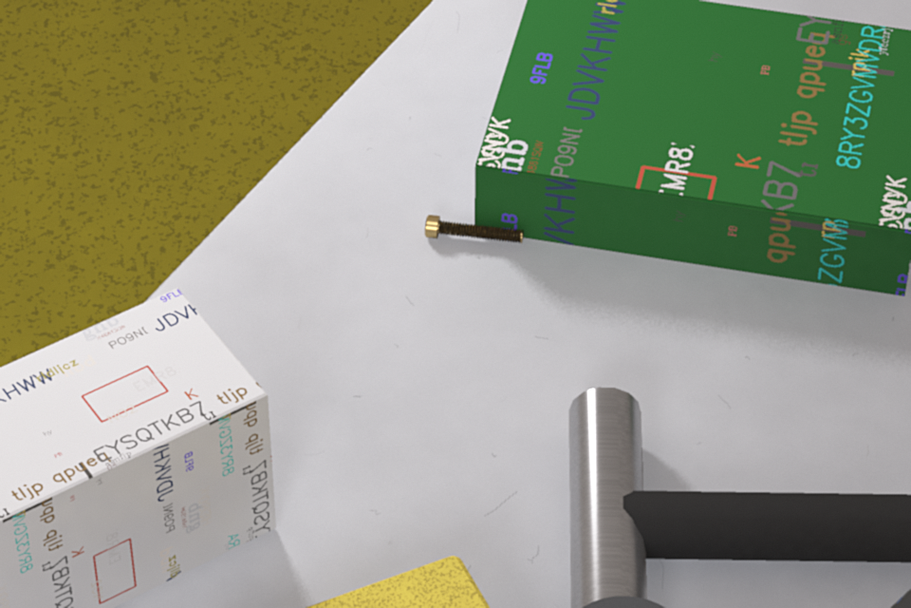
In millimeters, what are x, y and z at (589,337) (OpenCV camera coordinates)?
(52, 13, 1188)

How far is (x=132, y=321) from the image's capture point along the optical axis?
1.092 meters

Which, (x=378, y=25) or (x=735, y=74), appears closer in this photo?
(x=735, y=74)

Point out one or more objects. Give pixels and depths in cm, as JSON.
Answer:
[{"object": "bolt", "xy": [470, 231], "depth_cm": 122.1}]

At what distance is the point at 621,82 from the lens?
1.239m

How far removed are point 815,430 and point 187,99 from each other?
1.431 m

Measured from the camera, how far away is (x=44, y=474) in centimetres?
104.1

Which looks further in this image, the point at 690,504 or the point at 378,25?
the point at 378,25

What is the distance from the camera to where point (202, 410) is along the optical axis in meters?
1.062

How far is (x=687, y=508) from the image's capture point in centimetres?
109.4

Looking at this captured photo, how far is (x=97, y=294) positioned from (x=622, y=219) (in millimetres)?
1208

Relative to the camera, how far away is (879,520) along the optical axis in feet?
3.581

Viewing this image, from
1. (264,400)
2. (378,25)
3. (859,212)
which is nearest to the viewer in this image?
(264,400)

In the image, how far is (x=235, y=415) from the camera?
1065mm

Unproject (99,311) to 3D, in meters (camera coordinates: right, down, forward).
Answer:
(-0.274, 0.005, 2.352)

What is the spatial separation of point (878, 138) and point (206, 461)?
31.7cm

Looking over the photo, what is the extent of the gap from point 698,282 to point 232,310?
0.603 feet

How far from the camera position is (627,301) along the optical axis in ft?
3.942
